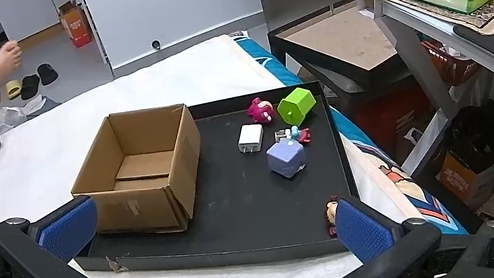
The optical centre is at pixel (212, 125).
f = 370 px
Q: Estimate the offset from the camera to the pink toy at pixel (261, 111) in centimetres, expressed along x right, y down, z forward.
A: (8.1, 0.2, 65.8)
